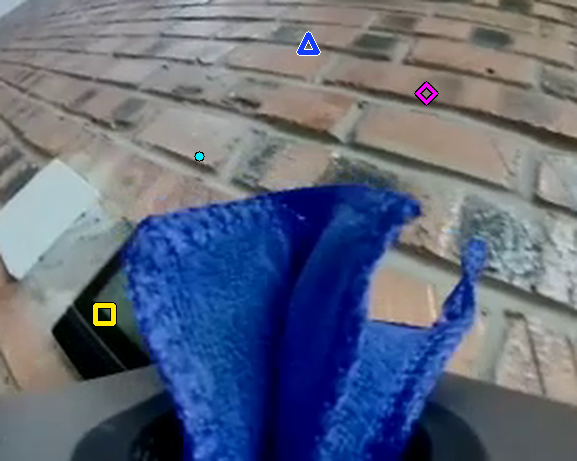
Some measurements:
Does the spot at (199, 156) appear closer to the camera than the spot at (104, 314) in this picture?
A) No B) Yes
A
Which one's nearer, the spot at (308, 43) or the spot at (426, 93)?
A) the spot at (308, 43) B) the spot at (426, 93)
B
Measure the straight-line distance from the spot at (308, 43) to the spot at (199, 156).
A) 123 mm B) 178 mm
B
